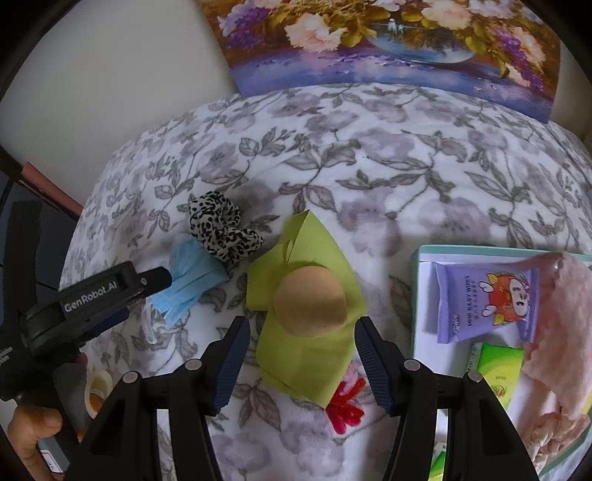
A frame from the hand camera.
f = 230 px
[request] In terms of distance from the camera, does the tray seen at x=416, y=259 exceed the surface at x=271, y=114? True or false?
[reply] false
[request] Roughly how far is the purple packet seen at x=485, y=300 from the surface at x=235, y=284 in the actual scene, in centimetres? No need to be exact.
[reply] roughly 21 cm
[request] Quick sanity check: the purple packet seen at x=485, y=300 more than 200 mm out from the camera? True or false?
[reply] false
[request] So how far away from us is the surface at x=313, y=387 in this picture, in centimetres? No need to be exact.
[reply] The depth is 13 cm.
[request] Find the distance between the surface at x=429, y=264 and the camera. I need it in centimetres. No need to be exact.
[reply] Maybe 16 cm.
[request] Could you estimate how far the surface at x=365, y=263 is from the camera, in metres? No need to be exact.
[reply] That's 0.18 m.
